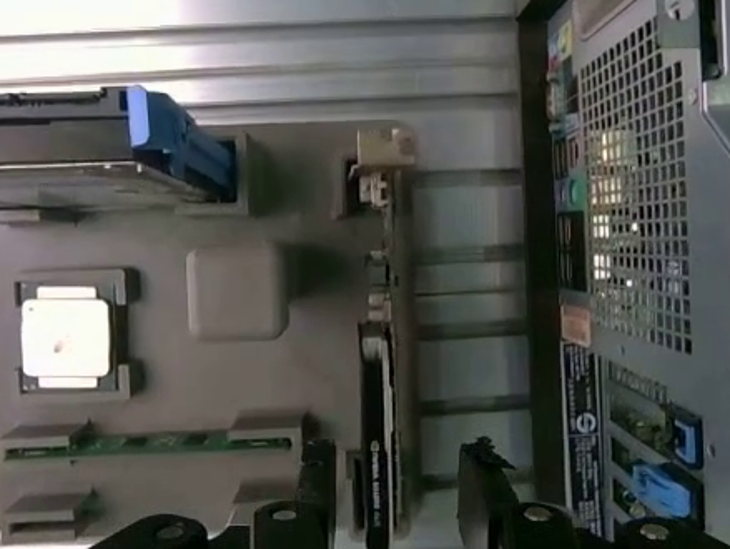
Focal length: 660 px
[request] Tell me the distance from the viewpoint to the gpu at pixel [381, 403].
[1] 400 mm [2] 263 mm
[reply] 2
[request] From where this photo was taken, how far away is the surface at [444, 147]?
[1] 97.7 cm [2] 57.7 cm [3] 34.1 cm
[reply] 3
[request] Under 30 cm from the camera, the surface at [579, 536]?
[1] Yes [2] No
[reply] 1
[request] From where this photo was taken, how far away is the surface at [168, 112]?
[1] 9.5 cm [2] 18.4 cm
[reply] 2
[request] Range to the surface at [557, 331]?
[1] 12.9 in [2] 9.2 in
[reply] 1
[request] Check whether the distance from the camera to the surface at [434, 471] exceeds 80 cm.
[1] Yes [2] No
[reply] 2
